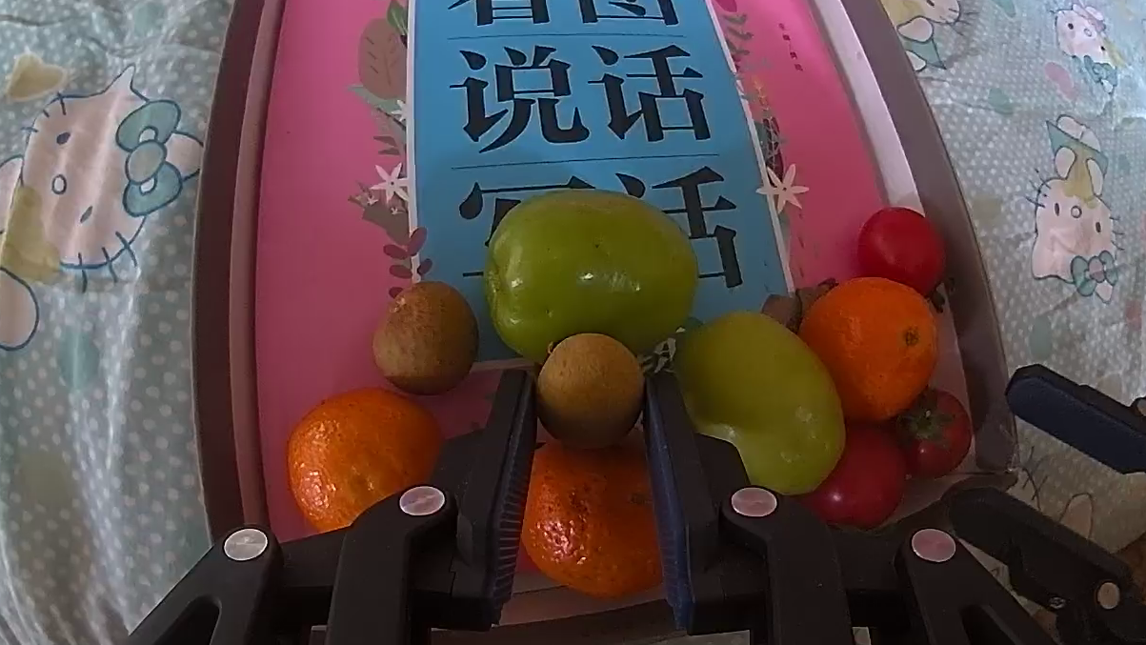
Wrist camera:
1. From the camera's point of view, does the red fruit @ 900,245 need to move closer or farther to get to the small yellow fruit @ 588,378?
closer
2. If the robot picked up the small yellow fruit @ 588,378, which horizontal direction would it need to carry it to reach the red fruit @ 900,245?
right
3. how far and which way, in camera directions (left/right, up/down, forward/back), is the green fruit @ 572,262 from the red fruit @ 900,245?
10.2 cm to the left, 0.3 cm down and 4.3 cm back
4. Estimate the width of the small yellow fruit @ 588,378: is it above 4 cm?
no
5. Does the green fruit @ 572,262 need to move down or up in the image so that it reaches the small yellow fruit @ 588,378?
down
